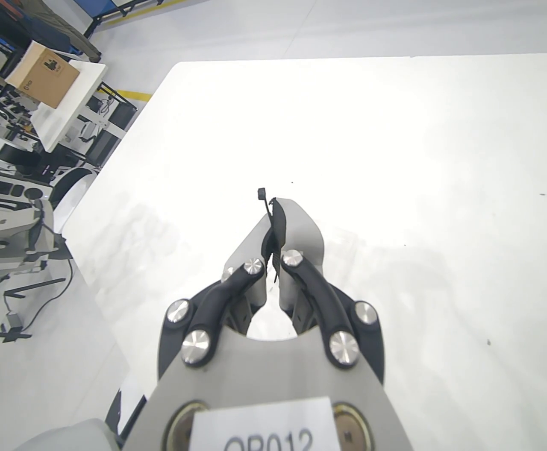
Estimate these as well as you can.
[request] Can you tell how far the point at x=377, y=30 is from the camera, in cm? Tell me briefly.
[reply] Around 107.8 cm.
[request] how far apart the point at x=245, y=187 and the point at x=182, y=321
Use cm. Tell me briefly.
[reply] Somewhere around 25.8 cm.
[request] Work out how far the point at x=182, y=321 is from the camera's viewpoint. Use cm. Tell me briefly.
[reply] Roughly 6.5 cm.
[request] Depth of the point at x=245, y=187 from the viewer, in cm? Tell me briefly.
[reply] 30.9 cm, roughly.
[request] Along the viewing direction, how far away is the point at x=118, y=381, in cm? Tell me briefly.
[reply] Depth: 125.8 cm.
